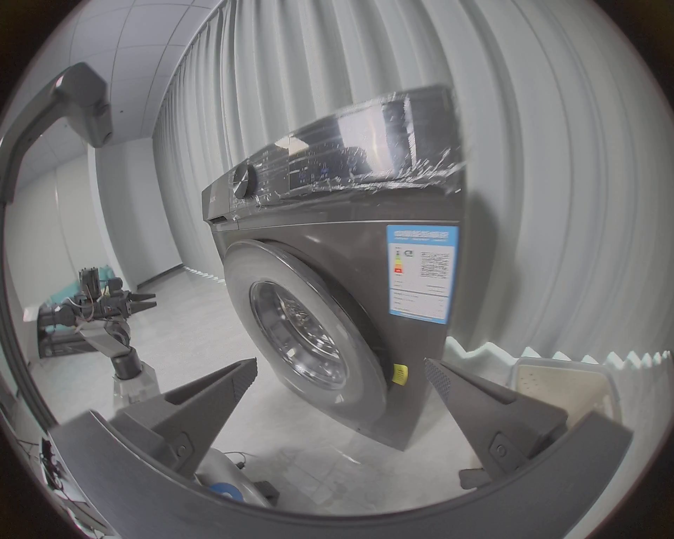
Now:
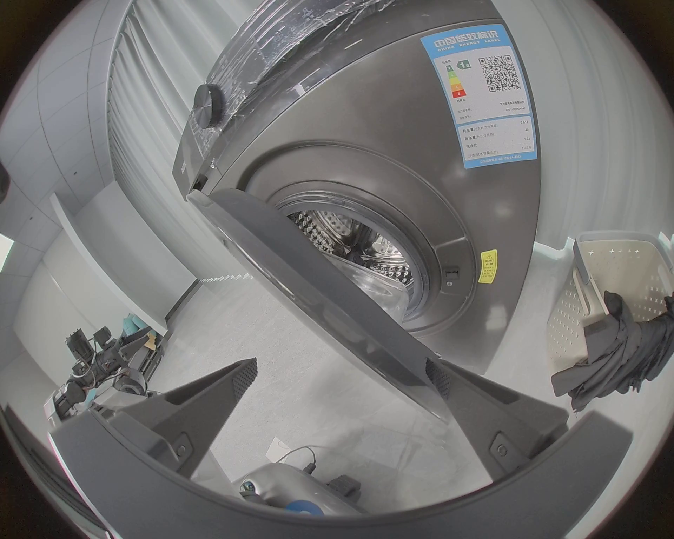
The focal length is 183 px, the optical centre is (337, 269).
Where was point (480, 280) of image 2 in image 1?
[394, 380]
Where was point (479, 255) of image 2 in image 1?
[393, 365]
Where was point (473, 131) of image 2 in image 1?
[401, 295]
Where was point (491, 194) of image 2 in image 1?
[405, 333]
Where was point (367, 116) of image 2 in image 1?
[338, 258]
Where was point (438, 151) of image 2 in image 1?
[375, 297]
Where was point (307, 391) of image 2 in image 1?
[243, 413]
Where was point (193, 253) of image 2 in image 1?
[189, 240]
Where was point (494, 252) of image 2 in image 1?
[404, 366]
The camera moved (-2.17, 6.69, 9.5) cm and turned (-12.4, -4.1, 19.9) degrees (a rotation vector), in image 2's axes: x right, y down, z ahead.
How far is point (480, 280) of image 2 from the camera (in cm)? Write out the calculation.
Match in image 1: (394, 380)
Lens distortion: too large to triangulate
Depth ≈ 20.1 cm
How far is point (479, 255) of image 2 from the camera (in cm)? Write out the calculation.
Match in image 1: (393, 365)
Lens distortion: too large to triangulate
Depth ≈ 18.0 cm
